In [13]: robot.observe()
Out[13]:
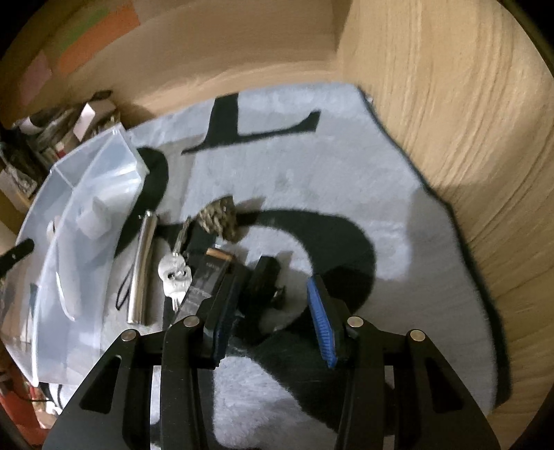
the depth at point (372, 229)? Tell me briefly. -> It's about 14.5 cm away.
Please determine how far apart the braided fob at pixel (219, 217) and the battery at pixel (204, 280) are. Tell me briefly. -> Just about 4.6 cm.
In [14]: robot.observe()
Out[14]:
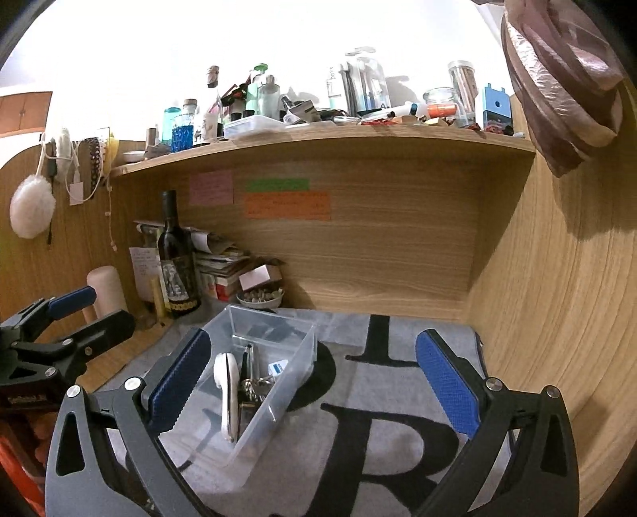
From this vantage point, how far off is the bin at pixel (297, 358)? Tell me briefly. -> 30.2 cm.
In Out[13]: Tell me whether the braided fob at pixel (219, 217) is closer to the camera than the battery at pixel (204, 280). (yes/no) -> No
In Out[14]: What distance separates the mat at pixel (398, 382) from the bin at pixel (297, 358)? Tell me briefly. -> Roughly 16.2 cm in a straight line.
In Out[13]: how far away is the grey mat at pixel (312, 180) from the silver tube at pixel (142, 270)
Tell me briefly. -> Just about 16.1 cm.
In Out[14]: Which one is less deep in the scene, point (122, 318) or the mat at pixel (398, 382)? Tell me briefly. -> That would be point (122, 318).
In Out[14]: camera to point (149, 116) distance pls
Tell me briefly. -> 58.3 cm or so.
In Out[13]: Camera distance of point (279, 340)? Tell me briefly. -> 11.6 cm, roughly.
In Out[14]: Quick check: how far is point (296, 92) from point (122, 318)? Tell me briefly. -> Close to 54.2 cm.
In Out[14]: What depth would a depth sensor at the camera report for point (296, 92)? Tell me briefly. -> Maybe 45.1 cm.
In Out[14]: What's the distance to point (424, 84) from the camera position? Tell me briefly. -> Estimated at 37.8 cm.
